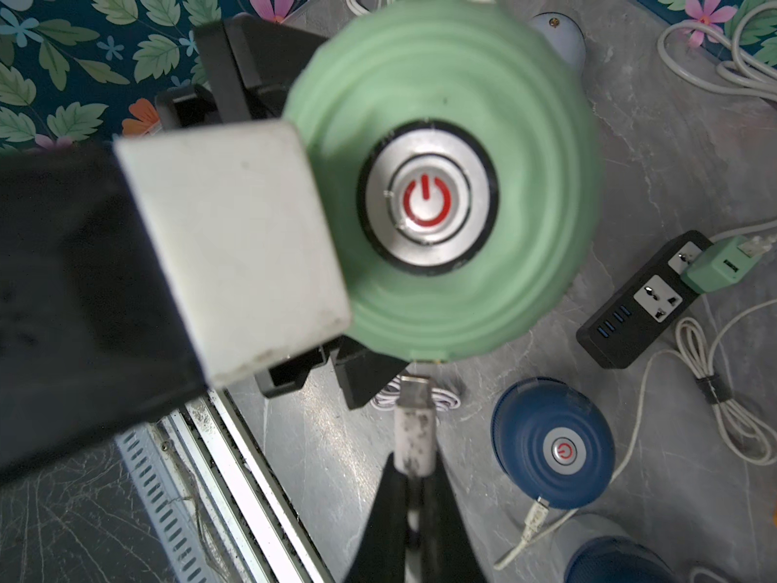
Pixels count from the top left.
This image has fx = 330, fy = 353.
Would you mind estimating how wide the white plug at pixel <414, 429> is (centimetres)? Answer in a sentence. The estimated width of the white plug at pixel <414, 429> is 1.0 centimetres.
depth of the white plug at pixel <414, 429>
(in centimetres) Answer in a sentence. From the viewpoint of this photo, the white plug at pixel <414, 429> is 8.0 centimetres away.
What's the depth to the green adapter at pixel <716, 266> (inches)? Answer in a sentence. The estimated depth of the green adapter at pixel <716, 266> from the camera is 11.3 inches.
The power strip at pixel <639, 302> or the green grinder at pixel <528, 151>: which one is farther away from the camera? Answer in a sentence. Ranking the power strip at pixel <639, 302> and the green grinder at pixel <528, 151> by depth, the farther comes out as the power strip.
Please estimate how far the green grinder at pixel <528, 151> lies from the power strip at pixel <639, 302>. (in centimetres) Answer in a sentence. distance from the green grinder at pixel <528, 151> to the power strip at pixel <639, 302> is roughly 34.0 centimetres
